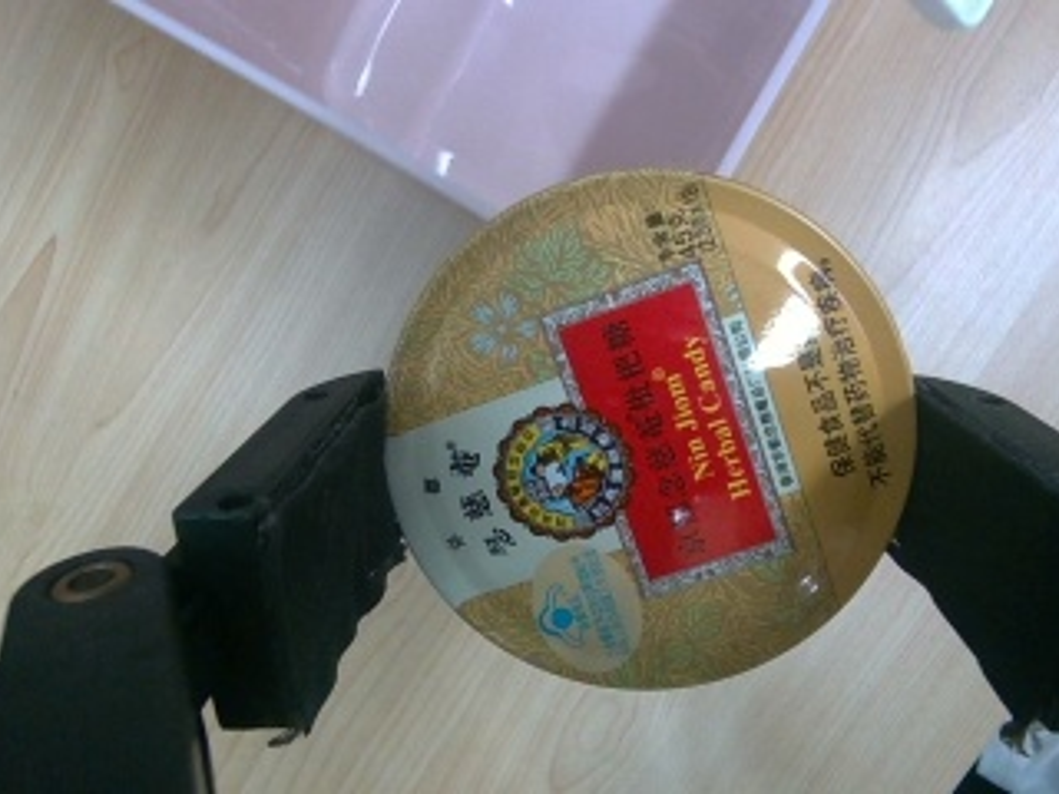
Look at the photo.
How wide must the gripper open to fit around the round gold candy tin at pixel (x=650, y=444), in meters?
0.068 meters.
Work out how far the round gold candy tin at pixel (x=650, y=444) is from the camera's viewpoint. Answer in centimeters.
9.1 centimeters.
